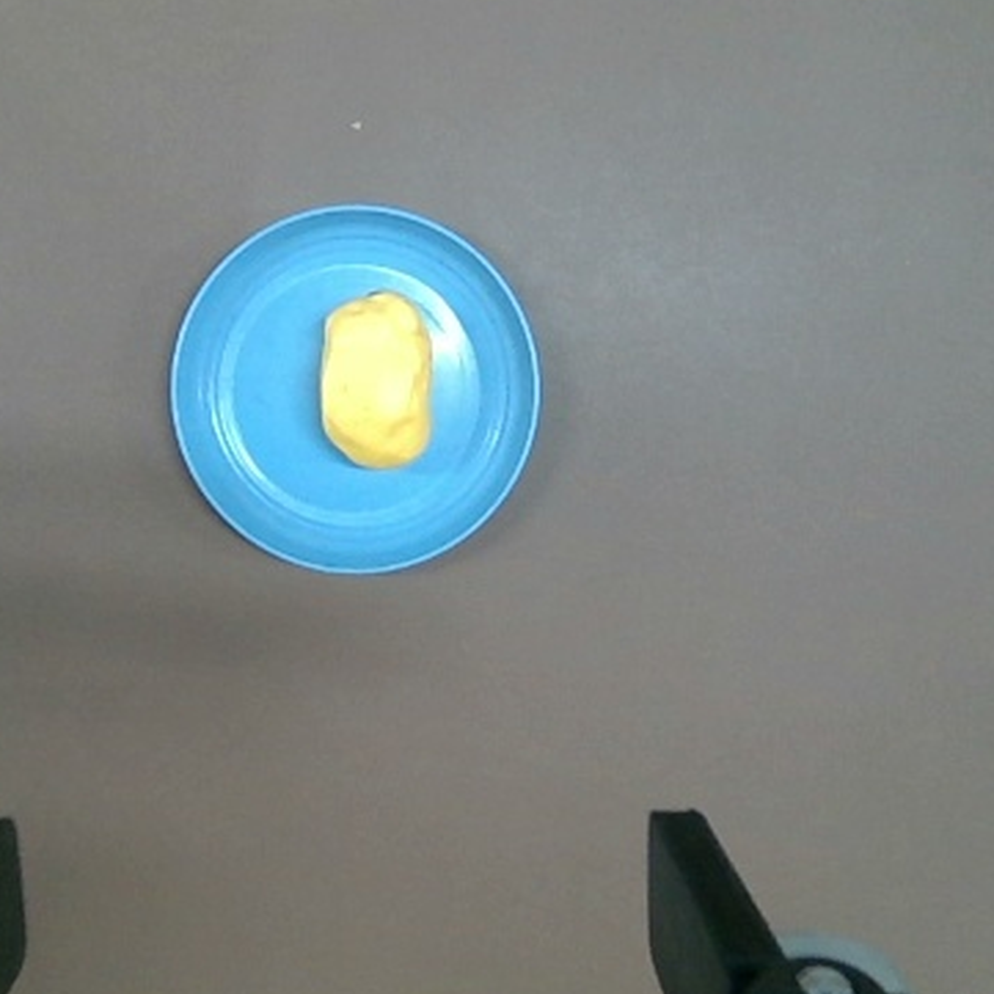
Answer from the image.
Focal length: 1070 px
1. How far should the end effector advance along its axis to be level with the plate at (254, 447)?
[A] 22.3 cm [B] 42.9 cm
B
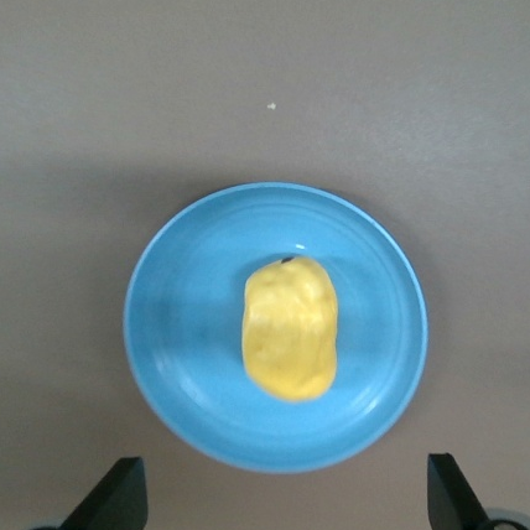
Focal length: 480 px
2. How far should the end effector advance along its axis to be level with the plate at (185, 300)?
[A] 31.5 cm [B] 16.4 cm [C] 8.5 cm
B
